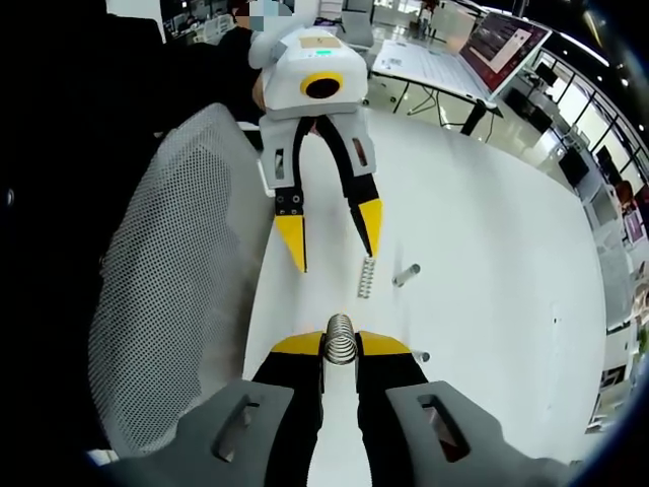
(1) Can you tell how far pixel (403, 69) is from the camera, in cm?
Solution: approximately 30.7cm
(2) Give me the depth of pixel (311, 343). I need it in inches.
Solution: approximately 3.7in
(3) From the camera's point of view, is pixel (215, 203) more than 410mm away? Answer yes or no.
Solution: no
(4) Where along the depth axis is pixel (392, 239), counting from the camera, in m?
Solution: approximately 0.302m
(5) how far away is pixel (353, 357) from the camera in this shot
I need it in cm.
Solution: approximately 9.8cm
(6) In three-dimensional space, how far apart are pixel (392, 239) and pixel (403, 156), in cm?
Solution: approximately 19.0cm
